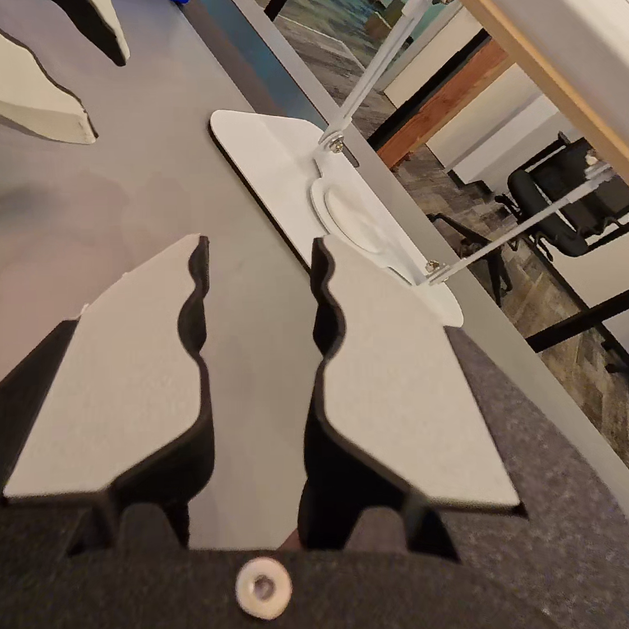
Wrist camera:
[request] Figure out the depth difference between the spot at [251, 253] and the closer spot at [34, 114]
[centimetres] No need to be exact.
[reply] 11cm.
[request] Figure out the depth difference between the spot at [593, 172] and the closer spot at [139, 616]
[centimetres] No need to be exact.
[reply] 20cm.
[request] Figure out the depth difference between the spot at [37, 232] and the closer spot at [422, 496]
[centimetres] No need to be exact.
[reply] 10cm.
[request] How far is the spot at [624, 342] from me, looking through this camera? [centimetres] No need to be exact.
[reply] 415cm.
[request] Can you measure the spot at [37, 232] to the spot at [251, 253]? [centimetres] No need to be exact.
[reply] 11cm.
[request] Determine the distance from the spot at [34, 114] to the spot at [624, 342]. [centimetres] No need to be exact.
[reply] 479cm.
